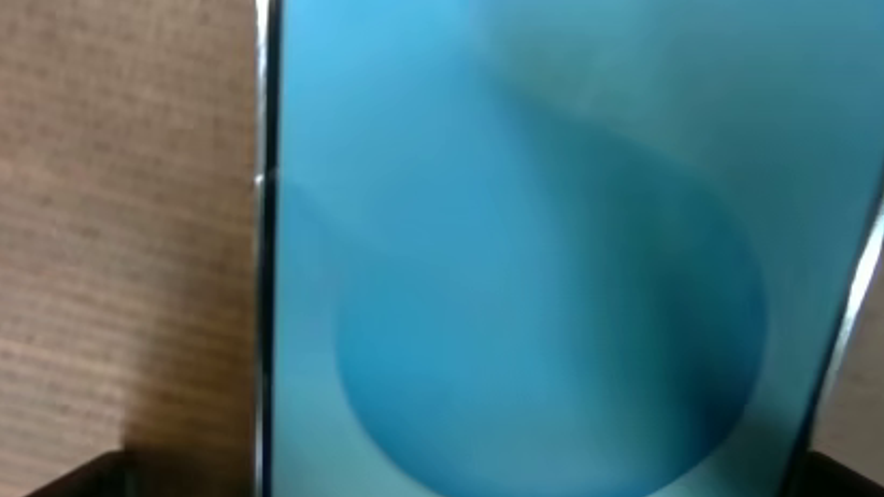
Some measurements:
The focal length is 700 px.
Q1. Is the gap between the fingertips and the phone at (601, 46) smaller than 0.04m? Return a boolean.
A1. false

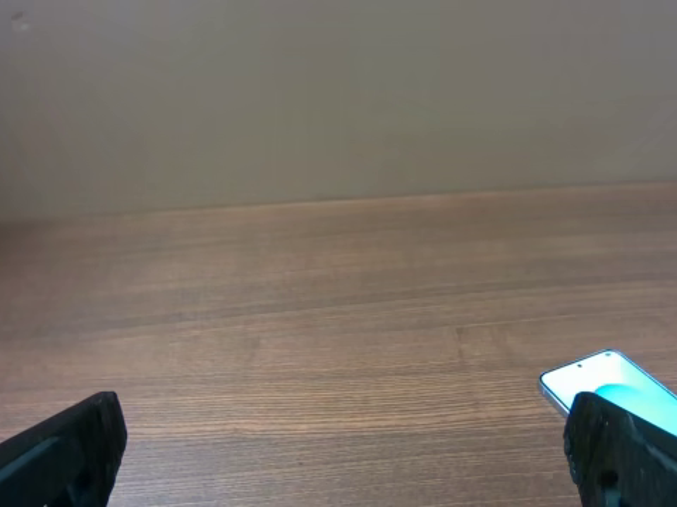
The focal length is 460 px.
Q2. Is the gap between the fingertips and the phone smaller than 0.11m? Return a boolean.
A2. false

